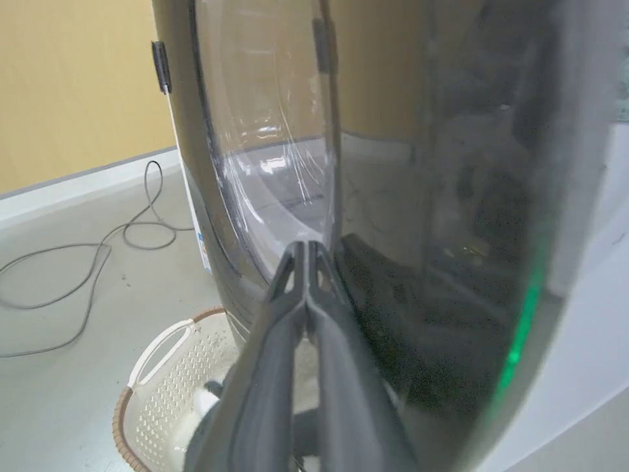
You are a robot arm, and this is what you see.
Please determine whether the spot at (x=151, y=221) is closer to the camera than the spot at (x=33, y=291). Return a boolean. false
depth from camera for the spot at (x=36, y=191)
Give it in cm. 90.7 centimeters
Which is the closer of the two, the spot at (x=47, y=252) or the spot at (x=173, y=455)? the spot at (x=173, y=455)
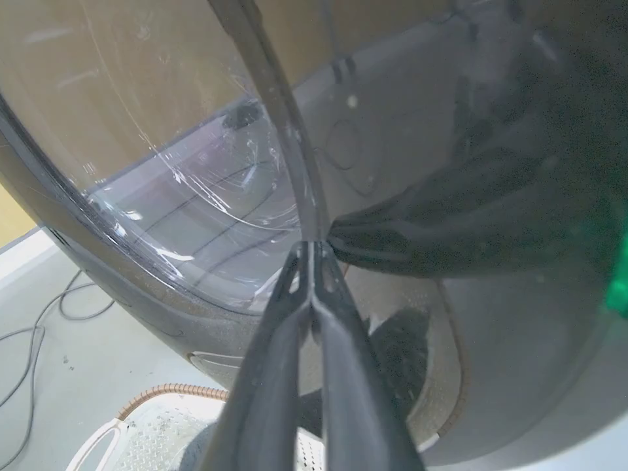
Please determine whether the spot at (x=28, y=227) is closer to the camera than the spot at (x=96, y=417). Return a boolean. false
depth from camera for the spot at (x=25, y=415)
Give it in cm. 57.7 centimeters
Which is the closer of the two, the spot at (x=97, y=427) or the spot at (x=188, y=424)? the spot at (x=188, y=424)
